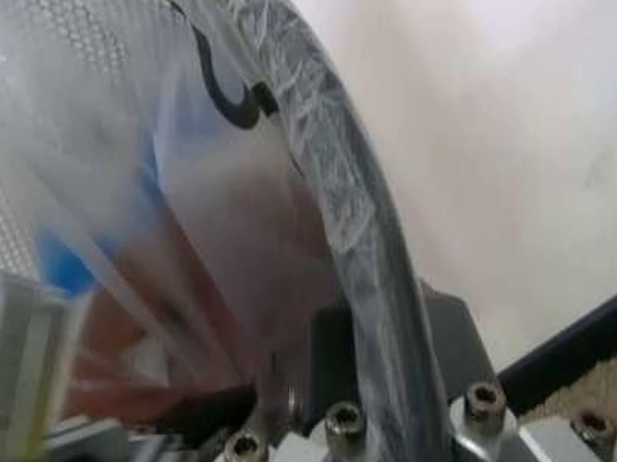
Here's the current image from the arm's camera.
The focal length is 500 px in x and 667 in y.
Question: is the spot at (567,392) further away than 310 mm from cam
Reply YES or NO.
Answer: YES.

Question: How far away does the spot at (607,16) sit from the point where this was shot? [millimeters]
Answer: Its depth is about 415 mm.

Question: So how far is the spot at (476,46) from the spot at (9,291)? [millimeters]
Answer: About 390 mm.

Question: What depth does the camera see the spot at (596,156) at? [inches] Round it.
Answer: It's about 18 in away.

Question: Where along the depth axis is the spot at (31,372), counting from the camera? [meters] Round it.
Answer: It's 0.14 m away.

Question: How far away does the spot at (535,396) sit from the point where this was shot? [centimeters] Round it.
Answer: Around 52 cm.

